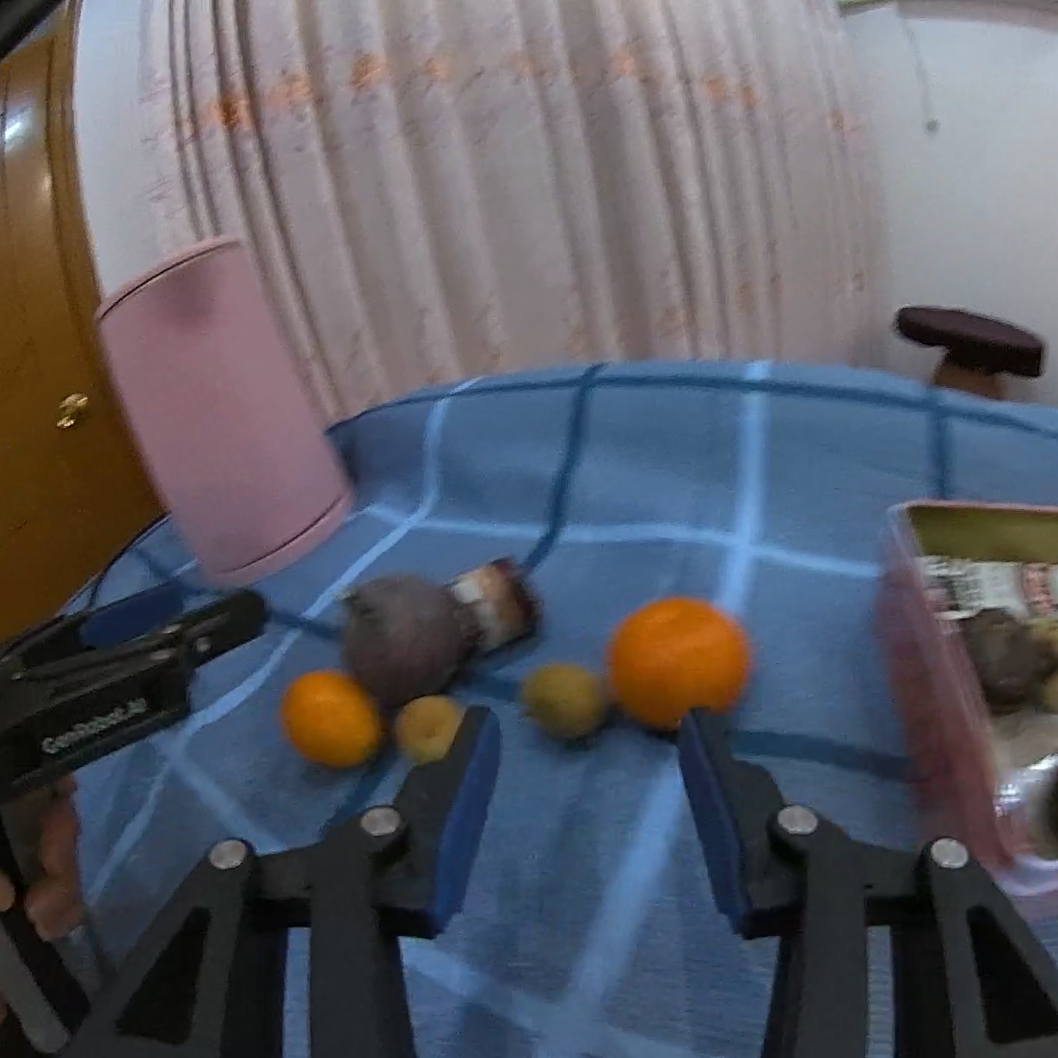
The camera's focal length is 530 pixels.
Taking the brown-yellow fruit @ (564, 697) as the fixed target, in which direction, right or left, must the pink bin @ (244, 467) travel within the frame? Right
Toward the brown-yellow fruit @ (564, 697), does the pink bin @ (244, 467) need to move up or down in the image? Down
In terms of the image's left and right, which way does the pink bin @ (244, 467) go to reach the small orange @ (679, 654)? Right
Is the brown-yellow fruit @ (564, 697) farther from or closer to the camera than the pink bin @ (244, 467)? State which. Closer
